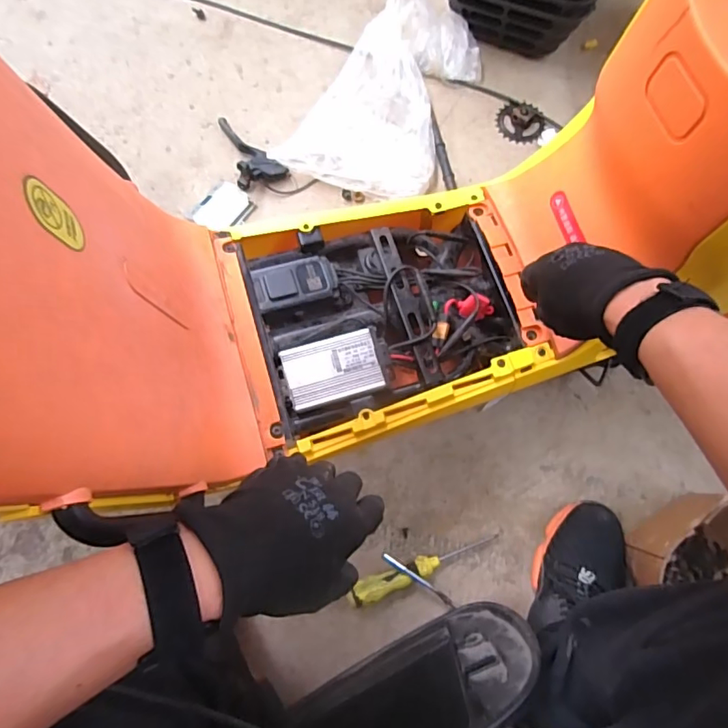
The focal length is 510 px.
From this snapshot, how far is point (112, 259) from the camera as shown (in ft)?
1.173

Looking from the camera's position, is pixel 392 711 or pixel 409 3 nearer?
pixel 392 711

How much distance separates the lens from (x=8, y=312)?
0.242 meters

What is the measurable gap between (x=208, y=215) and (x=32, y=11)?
1.857ft

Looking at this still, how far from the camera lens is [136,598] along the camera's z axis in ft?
0.766

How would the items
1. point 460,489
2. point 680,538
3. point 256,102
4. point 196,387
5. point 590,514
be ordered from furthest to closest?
point 256,102 → point 460,489 → point 590,514 → point 680,538 → point 196,387

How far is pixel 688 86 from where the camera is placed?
35.3 cm

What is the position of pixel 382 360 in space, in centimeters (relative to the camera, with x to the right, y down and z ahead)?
(2.1, -0.4, 55.8)

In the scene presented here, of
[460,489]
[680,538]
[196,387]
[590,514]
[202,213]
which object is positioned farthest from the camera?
[202,213]

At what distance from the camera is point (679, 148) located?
14.87 inches

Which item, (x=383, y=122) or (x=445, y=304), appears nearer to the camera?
(x=445, y=304)

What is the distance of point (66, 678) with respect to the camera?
0.704 feet

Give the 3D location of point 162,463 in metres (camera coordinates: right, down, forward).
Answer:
(-0.142, 0.070, 0.369)

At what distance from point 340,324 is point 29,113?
33.7cm

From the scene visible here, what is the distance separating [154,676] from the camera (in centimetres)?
46.3

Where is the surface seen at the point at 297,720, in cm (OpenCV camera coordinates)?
(-7.4, 40.0, 58.4)

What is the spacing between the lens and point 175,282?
0.466 metres

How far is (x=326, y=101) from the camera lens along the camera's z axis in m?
0.898

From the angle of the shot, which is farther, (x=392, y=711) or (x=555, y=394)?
(x=555, y=394)

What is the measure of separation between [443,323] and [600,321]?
0.840ft

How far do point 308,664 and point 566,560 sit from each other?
0.342 meters

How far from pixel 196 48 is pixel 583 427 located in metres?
0.931

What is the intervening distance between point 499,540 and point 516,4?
2.724 feet
